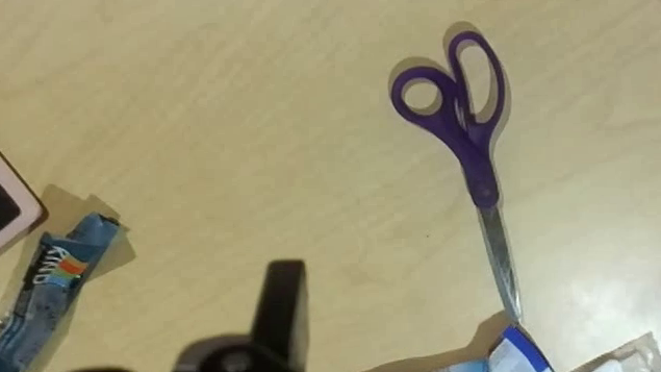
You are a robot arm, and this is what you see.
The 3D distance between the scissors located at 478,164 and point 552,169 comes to 4.9 cm.
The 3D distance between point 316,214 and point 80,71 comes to 18.8 cm.
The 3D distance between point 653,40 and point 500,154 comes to 11.9 cm.
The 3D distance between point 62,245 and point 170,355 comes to 11.3 cm.
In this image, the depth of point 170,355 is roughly 56.6 cm.
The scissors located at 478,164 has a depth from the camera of 50.1 cm.
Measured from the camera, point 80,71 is 53.5 cm away.
